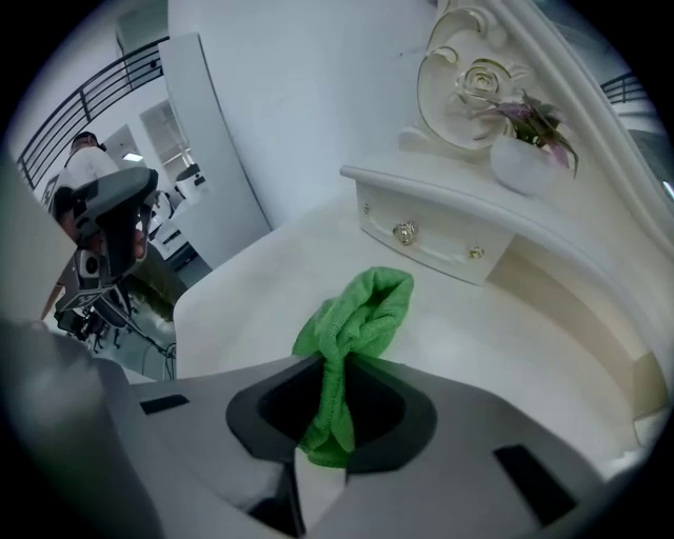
> quick q: the green cloth near (354, 315) farther from cam than the white table near (237, 290)? Return a boolean.
false
> Of the two, the point at (384, 352) and the point at (396, 150), which one is farther back? Use a full sentence.
In terms of distance to the camera, between the point at (384, 352) and the point at (396, 150) the larger belongs to the point at (396, 150).
> How much further from the camera does the point at (263, 158) appear to be than the point at (228, 265)? Use a full sentence.
The range offset of the point at (263, 158) beyond the point at (228, 265) is 14.9 in.
> what is distance of the point at (235, 145) to the camera
Use a full sentence.
The point at (235, 145) has a depth from the camera of 30.1 in.
> What's the range from the camera to the point at (371, 326)? Tell me briefly.
The camera depth at the point at (371, 326) is 4.3 in.
> Estimate the distance from the camera to the point at (249, 280). Use a full sentence.
The camera sees the point at (249, 280) at a depth of 7.7 in.
